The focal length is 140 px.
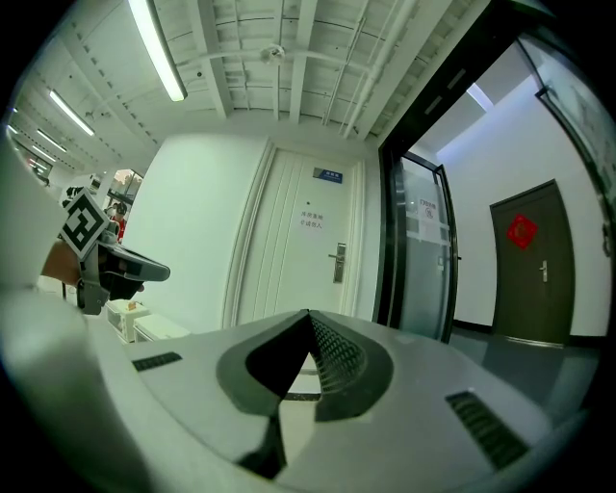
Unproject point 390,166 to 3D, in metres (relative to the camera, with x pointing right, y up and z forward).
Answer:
(0.828, 0.788, 1.274)

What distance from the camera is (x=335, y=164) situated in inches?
52.96

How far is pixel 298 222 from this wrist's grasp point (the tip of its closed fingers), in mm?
1103

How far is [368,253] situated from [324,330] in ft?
3.961

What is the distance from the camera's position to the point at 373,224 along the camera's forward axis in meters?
1.248

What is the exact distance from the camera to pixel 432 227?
1139mm

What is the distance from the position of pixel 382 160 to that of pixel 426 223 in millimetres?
809

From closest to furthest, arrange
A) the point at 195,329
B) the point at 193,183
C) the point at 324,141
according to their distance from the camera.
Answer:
1. the point at 195,329
2. the point at 193,183
3. the point at 324,141

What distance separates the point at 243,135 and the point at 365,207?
1.442m

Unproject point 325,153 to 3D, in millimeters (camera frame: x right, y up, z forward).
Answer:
(167, 899, 1322)

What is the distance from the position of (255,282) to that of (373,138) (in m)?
2.053

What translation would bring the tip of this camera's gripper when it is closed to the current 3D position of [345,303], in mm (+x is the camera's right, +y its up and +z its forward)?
(292, -430, 984)

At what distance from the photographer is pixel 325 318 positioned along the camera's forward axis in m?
0.096

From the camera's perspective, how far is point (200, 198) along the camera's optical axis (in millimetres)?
1067

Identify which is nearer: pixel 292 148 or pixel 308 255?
pixel 308 255

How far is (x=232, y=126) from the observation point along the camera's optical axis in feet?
4.068

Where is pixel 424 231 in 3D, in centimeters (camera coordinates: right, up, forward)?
(105.1, 10.5, 111.7)

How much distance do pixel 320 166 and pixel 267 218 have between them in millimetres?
722

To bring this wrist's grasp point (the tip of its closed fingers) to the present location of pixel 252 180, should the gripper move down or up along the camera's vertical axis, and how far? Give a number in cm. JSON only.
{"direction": "up", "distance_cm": 59.1}

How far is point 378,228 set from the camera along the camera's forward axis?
1249 millimetres

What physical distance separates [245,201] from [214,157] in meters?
0.649

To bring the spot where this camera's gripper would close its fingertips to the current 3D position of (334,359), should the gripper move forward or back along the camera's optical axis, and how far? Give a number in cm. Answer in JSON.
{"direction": "back", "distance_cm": 3.0}

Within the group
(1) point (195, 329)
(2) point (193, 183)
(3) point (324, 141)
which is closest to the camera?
(1) point (195, 329)

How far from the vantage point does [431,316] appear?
0.989 m

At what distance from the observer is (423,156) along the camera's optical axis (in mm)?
1491

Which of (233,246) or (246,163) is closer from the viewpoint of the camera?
(233,246)

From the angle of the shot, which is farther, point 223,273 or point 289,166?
point 289,166
